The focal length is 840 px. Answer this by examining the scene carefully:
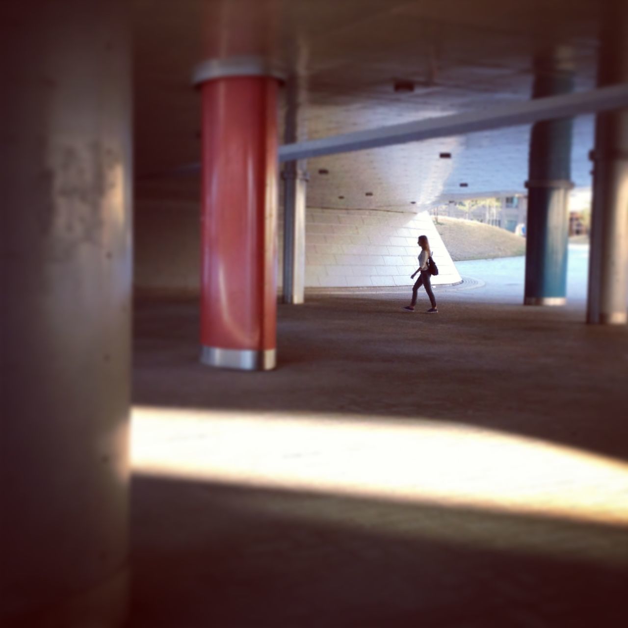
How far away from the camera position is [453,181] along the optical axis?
98.0ft

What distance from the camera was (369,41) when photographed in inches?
404

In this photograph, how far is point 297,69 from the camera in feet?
38.4

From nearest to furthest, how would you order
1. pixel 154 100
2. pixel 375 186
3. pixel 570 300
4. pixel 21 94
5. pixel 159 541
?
pixel 21 94, pixel 159 541, pixel 154 100, pixel 570 300, pixel 375 186

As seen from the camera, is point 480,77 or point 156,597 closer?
point 156,597

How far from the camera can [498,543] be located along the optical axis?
4.84 metres

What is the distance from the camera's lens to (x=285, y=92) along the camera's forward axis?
13.5 meters

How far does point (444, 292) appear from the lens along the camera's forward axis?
102 feet

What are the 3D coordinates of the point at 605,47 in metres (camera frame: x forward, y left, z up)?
(10.61, -3.66, 3.35)

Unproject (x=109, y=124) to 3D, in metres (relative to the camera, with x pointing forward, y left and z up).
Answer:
(3.44, 0.84, 0.77)

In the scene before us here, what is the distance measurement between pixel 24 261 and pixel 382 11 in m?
6.64

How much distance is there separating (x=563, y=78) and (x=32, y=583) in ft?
35.8

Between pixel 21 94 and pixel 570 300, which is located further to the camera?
pixel 570 300

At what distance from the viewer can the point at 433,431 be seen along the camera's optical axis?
25.6 ft

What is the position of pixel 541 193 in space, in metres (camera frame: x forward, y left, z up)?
(24.94, -6.72, 3.56)

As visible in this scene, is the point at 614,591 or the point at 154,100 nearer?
the point at 614,591

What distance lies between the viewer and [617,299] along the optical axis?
64.6ft

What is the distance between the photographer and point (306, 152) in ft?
55.6

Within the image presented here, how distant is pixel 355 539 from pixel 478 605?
1.05 metres

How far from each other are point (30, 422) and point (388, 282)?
1371 inches

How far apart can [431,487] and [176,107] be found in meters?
10.5

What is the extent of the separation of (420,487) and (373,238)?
31.9 meters

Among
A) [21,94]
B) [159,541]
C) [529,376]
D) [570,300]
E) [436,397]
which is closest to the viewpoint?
[21,94]
